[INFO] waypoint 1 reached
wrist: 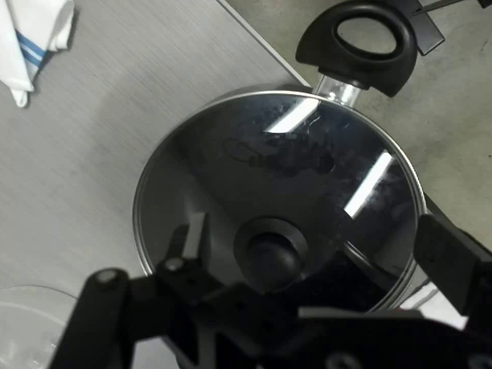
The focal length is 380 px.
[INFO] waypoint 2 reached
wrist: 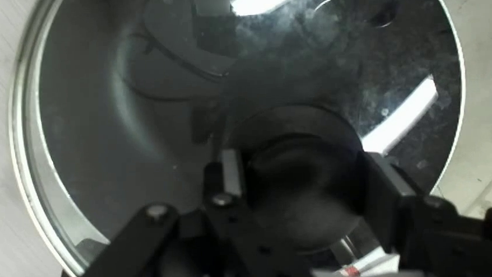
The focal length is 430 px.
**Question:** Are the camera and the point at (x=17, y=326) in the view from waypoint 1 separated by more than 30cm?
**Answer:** Yes.

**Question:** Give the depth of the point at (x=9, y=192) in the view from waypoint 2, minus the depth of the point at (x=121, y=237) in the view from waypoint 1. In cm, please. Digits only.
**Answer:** -7.9

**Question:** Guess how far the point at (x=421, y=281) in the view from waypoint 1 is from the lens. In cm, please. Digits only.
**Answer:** 41.7

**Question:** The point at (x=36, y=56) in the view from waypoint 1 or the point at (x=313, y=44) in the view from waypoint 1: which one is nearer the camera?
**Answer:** point at (x=313, y=44) in the view from waypoint 1

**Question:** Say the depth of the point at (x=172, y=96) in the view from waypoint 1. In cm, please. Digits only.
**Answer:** 39.6

